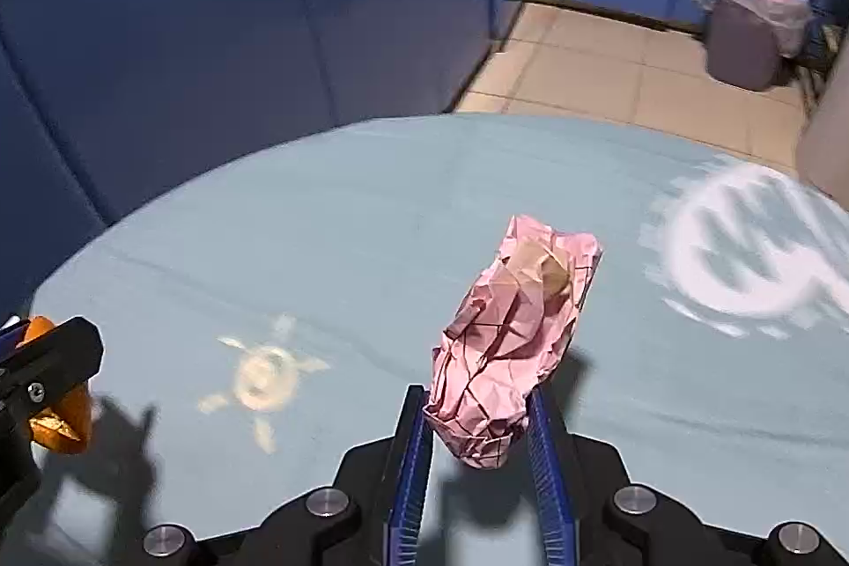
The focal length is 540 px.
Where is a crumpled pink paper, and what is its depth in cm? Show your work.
Location: (512, 347)
Edges: (456, 312), (558, 364)
Span in the image = √((558 − 456)² + (364 − 312)²) = 114 px
Actual span ≈ 2.6 cm
Distance from the camera = focal length × actual span / span in the image = 540 × 2.6 / 114 = 12.3 cm
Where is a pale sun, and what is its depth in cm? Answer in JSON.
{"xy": [265, 373], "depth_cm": 17.6}
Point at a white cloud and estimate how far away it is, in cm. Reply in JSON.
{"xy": [789, 263], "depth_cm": 20.2}
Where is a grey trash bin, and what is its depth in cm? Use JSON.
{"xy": [749, 21], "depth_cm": 116.9}
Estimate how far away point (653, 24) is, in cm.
153.1
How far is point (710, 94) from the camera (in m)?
1.302
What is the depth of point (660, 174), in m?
0.234
